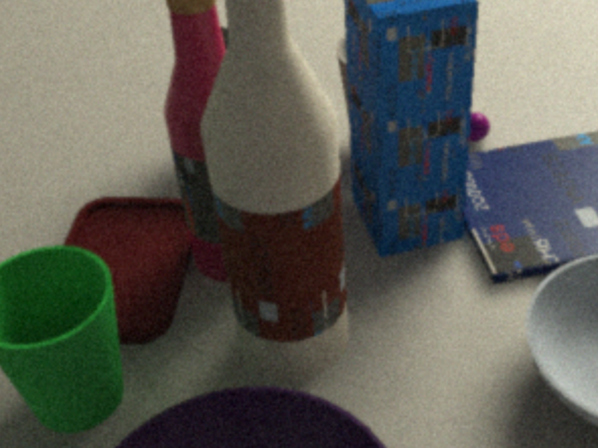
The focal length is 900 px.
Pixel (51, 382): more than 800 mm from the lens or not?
No.
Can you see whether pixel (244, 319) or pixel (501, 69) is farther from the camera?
Pixel (501, 69).
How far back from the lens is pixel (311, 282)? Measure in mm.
~544 mm.
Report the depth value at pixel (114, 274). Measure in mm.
~686 mm.
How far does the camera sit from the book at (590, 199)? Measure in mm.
~697 mm.
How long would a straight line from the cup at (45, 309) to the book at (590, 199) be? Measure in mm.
~413 mm.
